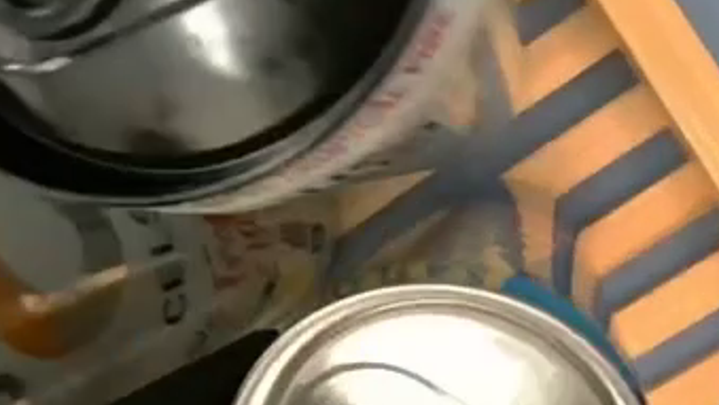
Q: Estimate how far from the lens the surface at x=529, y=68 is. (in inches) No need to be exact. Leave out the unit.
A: 7
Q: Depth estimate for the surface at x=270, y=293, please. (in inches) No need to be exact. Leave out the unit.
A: 6
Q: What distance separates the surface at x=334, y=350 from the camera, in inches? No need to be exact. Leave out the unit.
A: 3
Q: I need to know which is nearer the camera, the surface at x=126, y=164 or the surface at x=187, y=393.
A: surface at x=126, y=164
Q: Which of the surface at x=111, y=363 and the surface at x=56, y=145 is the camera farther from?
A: surface at x=111, y=363
